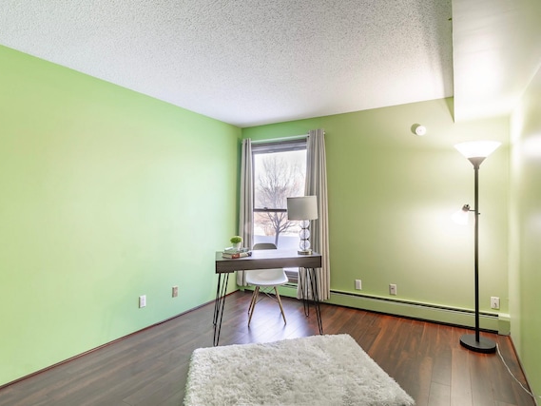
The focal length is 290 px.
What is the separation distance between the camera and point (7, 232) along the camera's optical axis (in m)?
2.27

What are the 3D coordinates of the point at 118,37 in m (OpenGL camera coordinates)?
(-1.10, 1.20, -2.16)

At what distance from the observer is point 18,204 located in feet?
7.61

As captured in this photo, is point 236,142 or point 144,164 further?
point 236,142

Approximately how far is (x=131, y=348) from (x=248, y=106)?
2881mm

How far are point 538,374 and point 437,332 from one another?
3.92 ft

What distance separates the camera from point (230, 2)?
1.75 meters

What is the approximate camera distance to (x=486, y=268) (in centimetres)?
301

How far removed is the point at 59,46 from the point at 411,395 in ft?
11.9

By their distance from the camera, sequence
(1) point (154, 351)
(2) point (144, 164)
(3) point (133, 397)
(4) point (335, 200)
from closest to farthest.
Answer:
(3) point (133, 397) → (1) point (154, 351) → (2) point (144, 164) → (4) point (335, 200)

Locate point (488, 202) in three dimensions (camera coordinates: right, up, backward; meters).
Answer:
(2.32, 0.01, -3.00)

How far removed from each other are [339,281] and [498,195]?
205 centimetres

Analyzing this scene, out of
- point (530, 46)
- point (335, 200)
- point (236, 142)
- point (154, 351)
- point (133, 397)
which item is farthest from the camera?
point (236, 142)

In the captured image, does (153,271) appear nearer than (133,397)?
No

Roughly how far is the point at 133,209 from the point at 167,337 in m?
1.37

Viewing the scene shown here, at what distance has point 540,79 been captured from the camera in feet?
6.00

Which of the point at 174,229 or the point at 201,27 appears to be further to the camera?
the point at 174,229

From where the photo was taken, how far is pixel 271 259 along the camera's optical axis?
2.88m

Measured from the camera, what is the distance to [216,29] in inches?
79.9

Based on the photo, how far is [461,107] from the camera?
2722 mm

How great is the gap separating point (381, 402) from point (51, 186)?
301 centimetres

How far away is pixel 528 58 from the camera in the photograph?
1.76m

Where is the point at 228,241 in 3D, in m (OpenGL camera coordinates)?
(-0.63, -0.58, -4.43)
